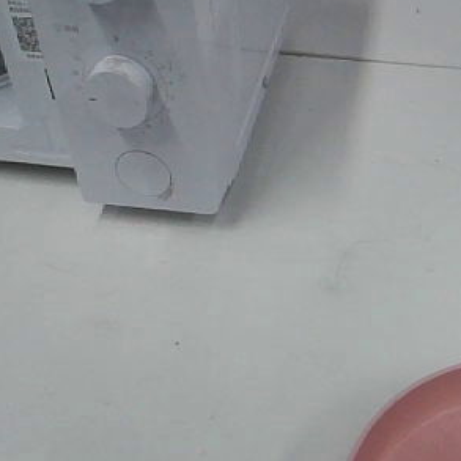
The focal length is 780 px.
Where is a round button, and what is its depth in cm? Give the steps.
Location: (117, 85)
Edges: (104, 121), (134, 61)
Size in pixels = √((134 - 104)² + (121 - 61)²) = 67 px
Physical size ≈ 4.0 cm
Distance = focal length × physical size / size in pixels = 780 × 4.0 / 67 = 46.6 cm
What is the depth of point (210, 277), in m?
0.508
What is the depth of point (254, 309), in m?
0.491
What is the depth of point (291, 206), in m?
0.559
